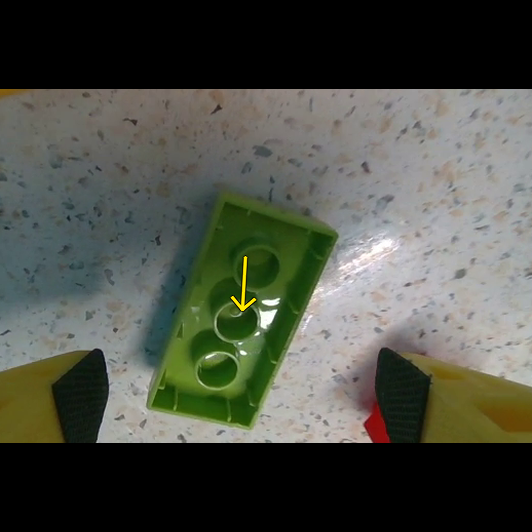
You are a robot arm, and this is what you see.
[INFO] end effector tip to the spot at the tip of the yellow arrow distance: 2cm
